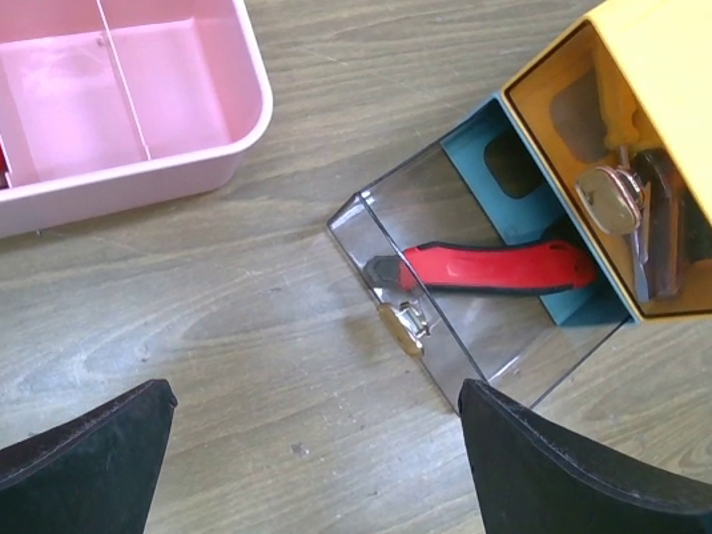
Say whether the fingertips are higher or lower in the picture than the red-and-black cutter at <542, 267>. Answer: The fingertips are lower in the picture.
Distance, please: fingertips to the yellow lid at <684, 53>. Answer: 24.6 cm, roughly.
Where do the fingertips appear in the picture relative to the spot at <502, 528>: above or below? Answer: In the picture, the fingertips are above the spot at <502, 528>.
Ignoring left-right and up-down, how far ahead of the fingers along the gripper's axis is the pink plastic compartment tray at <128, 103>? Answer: 22.1 cm along the approach axis.
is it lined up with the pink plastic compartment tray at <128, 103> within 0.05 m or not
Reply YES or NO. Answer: NO
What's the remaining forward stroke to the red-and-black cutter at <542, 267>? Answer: 17.5 cm more.
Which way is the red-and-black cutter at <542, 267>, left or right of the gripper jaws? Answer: Right, that's it.
